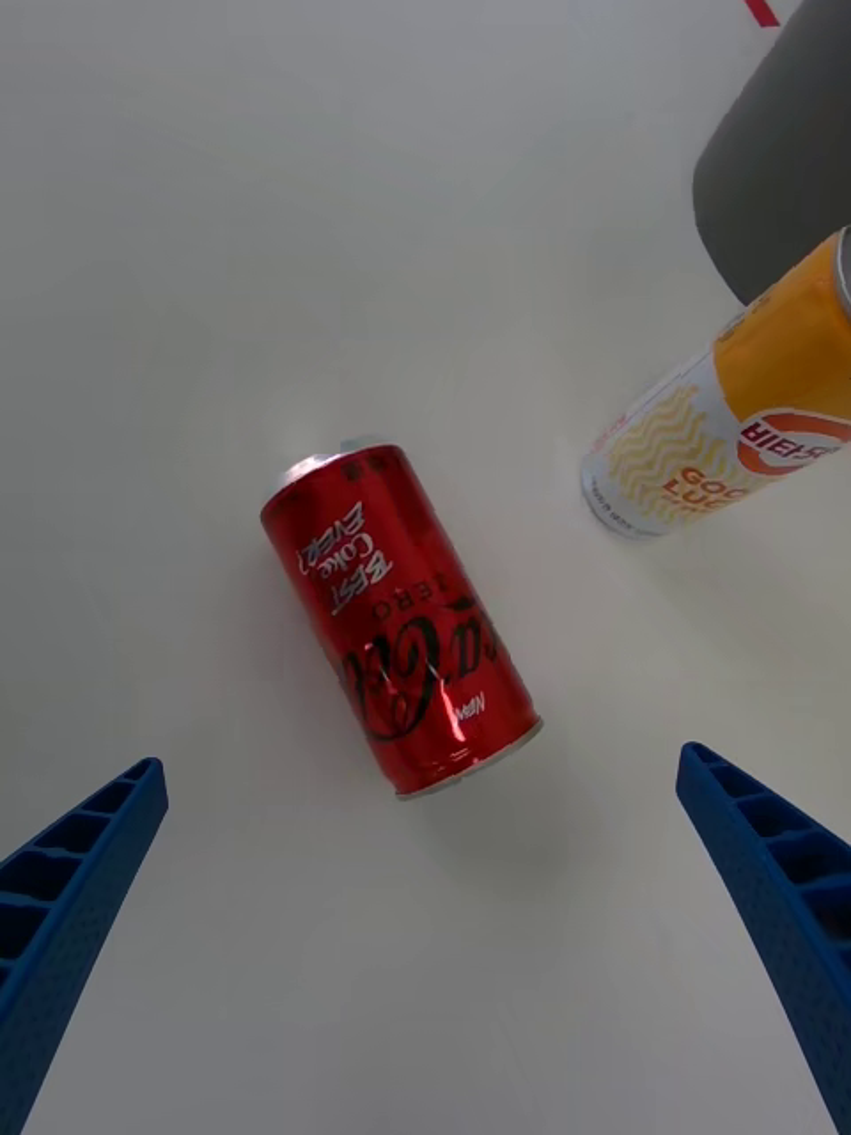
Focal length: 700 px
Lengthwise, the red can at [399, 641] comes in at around 10.2cm.
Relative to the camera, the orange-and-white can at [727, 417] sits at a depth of 21.1cm.
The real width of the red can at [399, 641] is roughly 4.9cm.
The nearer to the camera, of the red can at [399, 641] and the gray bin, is the red can.
